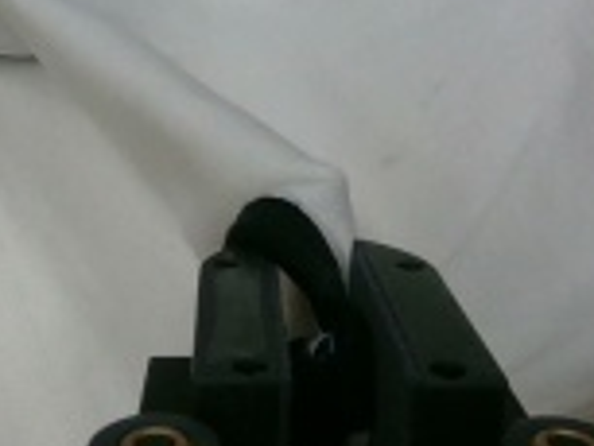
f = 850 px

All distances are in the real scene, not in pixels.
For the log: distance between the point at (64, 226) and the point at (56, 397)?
Taking depth into account, the point at (64, 226) and the point at (56, 397) are 3.6 centimetres apart.
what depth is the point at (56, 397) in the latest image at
The point at (56, 397) in the latest image appears at a camera distance of 15.1 centimetres.
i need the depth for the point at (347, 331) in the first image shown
The point at (347, 331) in the first image shown appears at a camera distance of 9.3 centimetres.
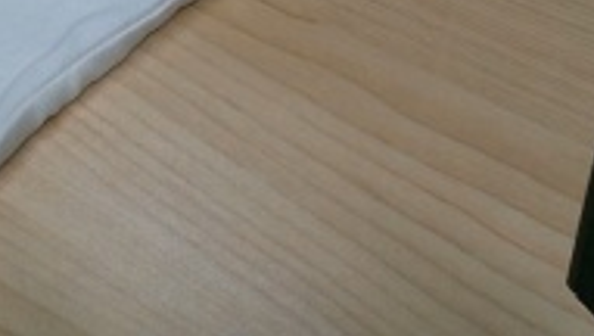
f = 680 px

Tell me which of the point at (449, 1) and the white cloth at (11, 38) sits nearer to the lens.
Weighing the point at (449, 1) against the white cloth at (11, 38) for camera distance, the nearer is the white cloth at (11, 38).
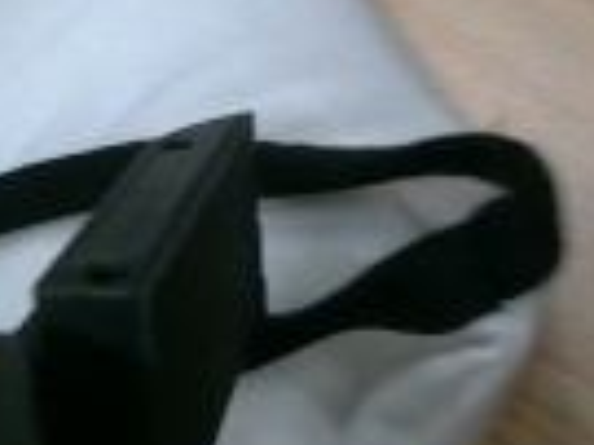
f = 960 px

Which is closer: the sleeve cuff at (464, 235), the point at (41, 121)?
In the comparison between the sleeve cuff at (464, 235) and the point at (41, 121), the closer to the camera is the sleeve cuff at (464, 235).
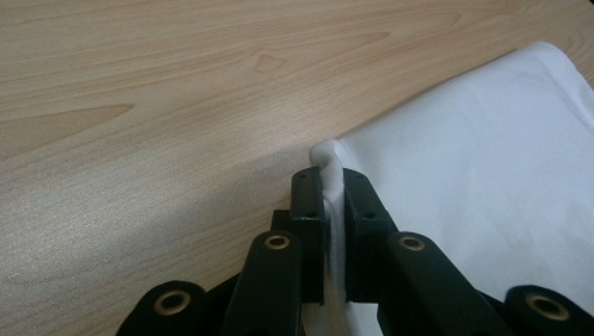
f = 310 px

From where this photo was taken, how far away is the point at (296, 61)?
Seen from the camera, the point at (296, 61) lies at a depth of 17.6 centimetres.
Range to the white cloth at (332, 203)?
The distance between the camera and the white cloth at (332, 203) comes out to 8.8 centimetres.
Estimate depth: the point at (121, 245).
The distance between the lens and the point at (121, 245) is 10.9 centimetres.
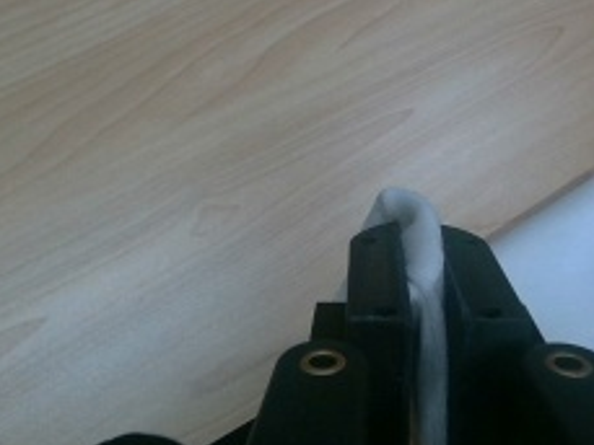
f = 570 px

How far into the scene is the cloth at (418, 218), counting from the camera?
The cloth at (418, 218) is at a depth of 10.6 centimetres.
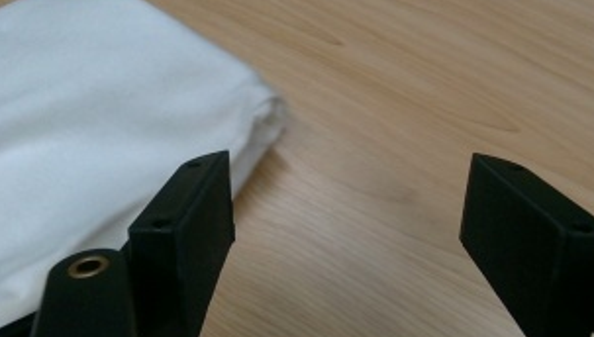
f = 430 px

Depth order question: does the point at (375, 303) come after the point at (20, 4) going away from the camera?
no
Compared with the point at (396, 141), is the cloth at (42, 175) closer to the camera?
yes
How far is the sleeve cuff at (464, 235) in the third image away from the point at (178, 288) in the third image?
The actual distance between the sleeve cuff at (464, 235) in the third image and the point at (178, 288) in the third image is close to 5.0 centimetres.
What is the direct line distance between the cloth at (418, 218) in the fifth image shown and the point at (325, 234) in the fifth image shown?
The vector from the cloth at (418, 218) in the fifth image shown to the point at (325, 234) in the fifth image shown has a length of 13.0 centimetres.
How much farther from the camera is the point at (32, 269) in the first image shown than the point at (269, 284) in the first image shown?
Depth-wise, the point at (32, 269) in the first image shown exceeds the point at (269, 284) in the first image shown by 7.3 centimetres.
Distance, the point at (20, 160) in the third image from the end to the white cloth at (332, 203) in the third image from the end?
From the point at (20, 160) in the third image from the end to the white cloth at (332, 203) in the third image from the end it is 11.4 centimetres.
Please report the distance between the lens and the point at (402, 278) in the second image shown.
The camera is separated from the point at (402, 278) in the second image shown by 15.2 centimetres.
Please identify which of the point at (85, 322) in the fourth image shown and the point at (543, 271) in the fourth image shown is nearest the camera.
Of the point at (85, 322) in the fourth image shown and the point at (543, 271) in the fourth image shown, the camera is closer to the point at (85, 322) in the fourth image shown.
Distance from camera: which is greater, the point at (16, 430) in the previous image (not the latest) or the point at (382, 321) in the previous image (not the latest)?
Depth comparison of the point at (16, 430) in the previous image (not the latest) and the point at (382, 321) in the previous image (not the latest): the farther is the point at (16, 430) in the previous image (not the latest).
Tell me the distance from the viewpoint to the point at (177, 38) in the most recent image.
The z-distance from the camera to the point at (177, 38) in the most recent image is 17.1 centimetres.
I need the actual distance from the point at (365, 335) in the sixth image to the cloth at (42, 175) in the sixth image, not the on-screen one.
The straight-line distance between the point at (365, 335) in the sixth image and the cloth at (42, 175) in the sixth image is 13.1 centimetres.
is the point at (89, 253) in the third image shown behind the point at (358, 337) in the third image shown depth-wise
no
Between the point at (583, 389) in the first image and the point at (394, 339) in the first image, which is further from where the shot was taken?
Looking at the point at (394, 339) in the first image and the point at (583, 389) in the first image, the one further back is the point at (583, 389) in the first image.
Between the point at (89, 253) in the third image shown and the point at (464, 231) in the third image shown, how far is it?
Straight-line distance, the point at (464, 231) in the third image shown to the point at (89, 253) in the third image shown: 5.4 centimetres.
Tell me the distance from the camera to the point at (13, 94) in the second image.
The camera sees the point at (13, 94) in the second image at a depth of 16.2 centimetres.
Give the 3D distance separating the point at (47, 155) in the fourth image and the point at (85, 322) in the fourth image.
The vector from the point at (47, 155) in the fourth image to the point at (85, 322) in the fourth image has a length of 6.2 centimetres.
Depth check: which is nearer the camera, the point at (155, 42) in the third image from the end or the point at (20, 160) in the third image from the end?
Looking at the point at (155, 42) in the third image from the end and the point at (20, 160) in the third image from the end, the camera sits closer to the point at (20, 160) in the third image from the end.
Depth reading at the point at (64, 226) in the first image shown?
Measured from the camera, the point at (64, 226) in the first image shown is 16.9 centimetres away.
